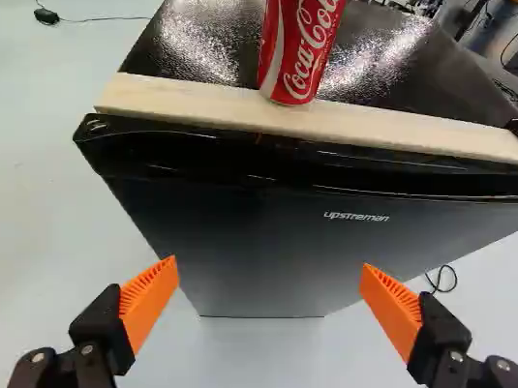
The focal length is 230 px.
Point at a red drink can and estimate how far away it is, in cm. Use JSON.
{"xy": [305, 37], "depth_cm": 16.9}
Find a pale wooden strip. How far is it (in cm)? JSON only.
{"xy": [311, 121], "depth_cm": 21.1}
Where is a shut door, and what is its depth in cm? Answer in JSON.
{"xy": [273, 240], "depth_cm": 29.1}
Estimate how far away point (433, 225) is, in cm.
26.7
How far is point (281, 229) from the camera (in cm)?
26.9
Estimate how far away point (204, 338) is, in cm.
78.3
